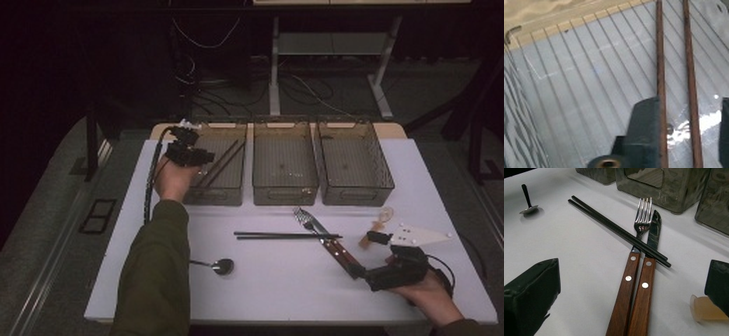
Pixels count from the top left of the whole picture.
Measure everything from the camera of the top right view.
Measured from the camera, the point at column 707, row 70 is 19.9 cm away.
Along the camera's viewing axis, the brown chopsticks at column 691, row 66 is 20.0 cm out.
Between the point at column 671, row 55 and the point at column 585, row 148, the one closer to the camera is the point at column 585, row 148.
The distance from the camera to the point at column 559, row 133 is 18.5 cm.
